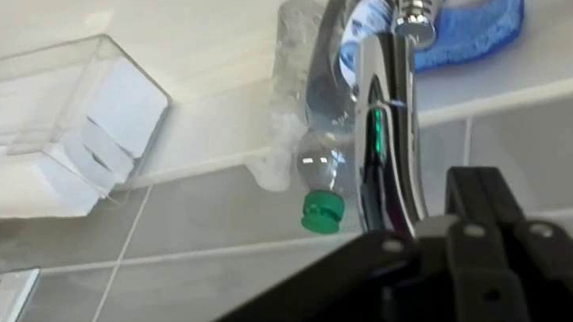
what is distance of the surface at (328,10) to the camera
Options: 248 millimeters | 499 millimeters | 61 millimeters | 124 millimeters
Answer:
499 millimeters
Tell me how far into the scene the blue sponge at (474,31) sits, measured from the camera.
Options: 467 millimeters | 310 millimeters
Answer:
467 millimeters
The surface at (234,19) and the surface at (33,274): how much farther off is the second one?
Options: 85 millimeters | 123 millimeters | 179 millimeters
Answer:
179 millimeters
From the camera's viewpoint, is the surface at (144,267) closer in than the surface at (326,32)?
Options: No | Yes
Answer:
No
What's the depth of the surface at (105,209) in this frame?
Options: 3392 millimeters | 1604 millimeters | 759 millimeters | 7173 millimeters
Answer:
759 millimeters
